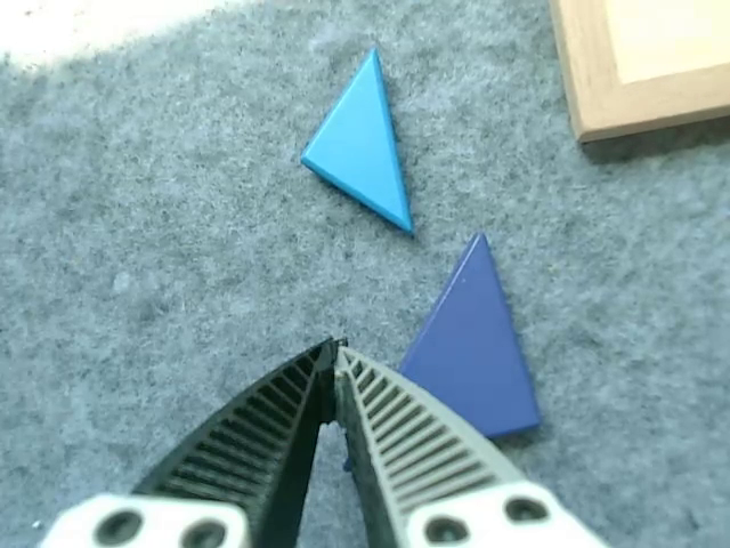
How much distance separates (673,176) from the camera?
122mm

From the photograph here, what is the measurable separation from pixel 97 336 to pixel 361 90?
0.10m

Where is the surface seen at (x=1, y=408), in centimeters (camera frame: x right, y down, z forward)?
(-10.9, 4.1, 15.5)

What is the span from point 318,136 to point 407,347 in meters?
0.06

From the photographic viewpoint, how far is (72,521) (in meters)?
0.07

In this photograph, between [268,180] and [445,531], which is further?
[268,180]

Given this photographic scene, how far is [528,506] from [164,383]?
0.349 feet

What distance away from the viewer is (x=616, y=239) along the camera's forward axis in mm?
124

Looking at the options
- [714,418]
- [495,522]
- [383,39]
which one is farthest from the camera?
[383,39]

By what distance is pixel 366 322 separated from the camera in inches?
5.30

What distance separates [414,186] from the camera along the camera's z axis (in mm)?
134

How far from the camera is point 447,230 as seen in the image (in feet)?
0.43

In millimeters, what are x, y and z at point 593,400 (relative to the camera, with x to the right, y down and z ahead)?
(54, 30, 123)

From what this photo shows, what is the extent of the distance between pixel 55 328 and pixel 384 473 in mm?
119

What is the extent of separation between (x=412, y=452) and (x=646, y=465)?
0.07 metres

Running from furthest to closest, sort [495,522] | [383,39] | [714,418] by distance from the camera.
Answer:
[383,39] → [714,418] → [495,522]

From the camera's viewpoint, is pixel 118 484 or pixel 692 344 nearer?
pixel 692 344

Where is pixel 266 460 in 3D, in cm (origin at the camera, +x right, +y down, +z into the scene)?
(-1.7, 3.2, 8.7)

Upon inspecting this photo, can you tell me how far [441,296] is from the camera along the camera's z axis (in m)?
0.12

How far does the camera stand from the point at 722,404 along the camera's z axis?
117 mm

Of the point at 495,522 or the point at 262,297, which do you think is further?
the point at 262,297

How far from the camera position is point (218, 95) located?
147 millimetres

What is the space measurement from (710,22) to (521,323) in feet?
0.27
